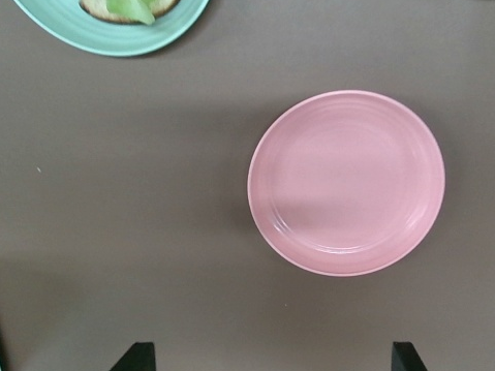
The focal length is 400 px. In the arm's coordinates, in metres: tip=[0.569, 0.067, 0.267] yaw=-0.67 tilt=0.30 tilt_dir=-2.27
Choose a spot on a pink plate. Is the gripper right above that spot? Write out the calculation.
Pink plate: pixel (345, 175)
Going straight down, the gripper lands at: (291, 160)
Offset right in the image: about 0.057 m
Offset up in the image: about -0.017 m
Image right, in the arm's axes = (cos(yaw), sin(yaw)) = (cos(-0.67), sin(-0.67)) = (0.784, -0.621)
Image up, in the arm's axes = (-sin(yaw), cos(yaw)) = (0.621, 0.784)
Move = offset right * image right + offset up * image up = 0.057 * (0.784, -0.621) + (-0.017) * (0.621, 0.784) = (0.034, -0.049) m
Target = tip + move = (0.569, 0.067) + (0.034, -0.049) = (0.603, 0.018) m
Distance to move = sqrt(0.034^2 + (-0.049)^2) = 0.060 m
Lined up (within 0.02 m)? 0.060 >= 0.02, so no
